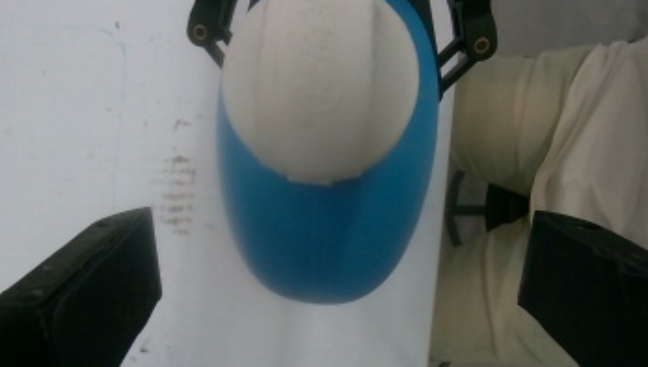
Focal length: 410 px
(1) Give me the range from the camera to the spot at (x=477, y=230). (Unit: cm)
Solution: Around 92.2 cm.
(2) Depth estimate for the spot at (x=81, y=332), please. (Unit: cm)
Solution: Around 6.4 cm.
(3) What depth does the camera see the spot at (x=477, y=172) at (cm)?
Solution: Around 53.9 cm.
